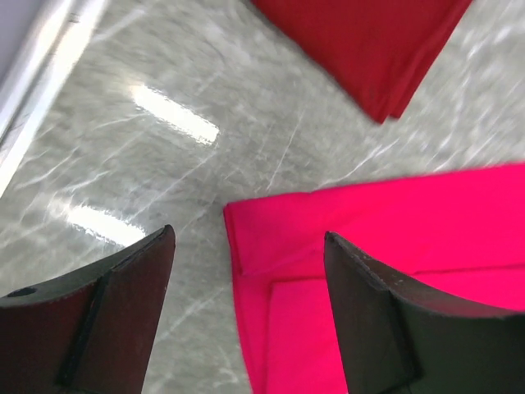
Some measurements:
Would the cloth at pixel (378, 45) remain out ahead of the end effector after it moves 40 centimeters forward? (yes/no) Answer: no
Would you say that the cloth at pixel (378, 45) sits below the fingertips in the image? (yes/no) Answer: no
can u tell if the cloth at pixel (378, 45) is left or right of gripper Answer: right
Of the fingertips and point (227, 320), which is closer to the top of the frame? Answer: the fingertips
